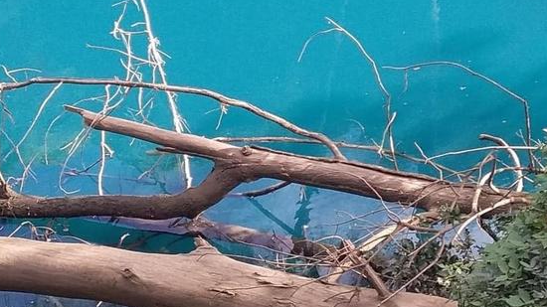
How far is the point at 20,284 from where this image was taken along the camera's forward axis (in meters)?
3.40

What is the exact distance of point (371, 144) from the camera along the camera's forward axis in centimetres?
429

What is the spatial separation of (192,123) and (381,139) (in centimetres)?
92

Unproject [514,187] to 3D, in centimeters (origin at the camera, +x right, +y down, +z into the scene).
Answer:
(82, 11, 319)

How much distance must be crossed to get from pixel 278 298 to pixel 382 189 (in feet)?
1.79

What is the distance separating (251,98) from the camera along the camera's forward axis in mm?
4622

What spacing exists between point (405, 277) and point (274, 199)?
102 centimetres

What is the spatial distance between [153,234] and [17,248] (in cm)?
70

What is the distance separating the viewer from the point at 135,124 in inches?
140

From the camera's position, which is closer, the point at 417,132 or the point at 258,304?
the point at 258,304

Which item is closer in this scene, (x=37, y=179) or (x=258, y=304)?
(x=258, y=304)

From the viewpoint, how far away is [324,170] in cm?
334

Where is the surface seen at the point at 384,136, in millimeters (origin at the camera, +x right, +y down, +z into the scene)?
(454, -71, 3839)

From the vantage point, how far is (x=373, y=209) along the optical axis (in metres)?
3.95

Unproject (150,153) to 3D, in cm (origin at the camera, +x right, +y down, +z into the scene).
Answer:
(-57, 0, 437)

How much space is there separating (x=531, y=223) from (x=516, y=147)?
1.01 metres

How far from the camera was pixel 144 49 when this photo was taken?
514cm

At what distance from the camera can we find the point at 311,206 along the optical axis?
3996 millimetres

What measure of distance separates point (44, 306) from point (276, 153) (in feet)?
3.70

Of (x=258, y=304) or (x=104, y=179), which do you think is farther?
(x=104, y=179)

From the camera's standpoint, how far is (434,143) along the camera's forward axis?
165 inches
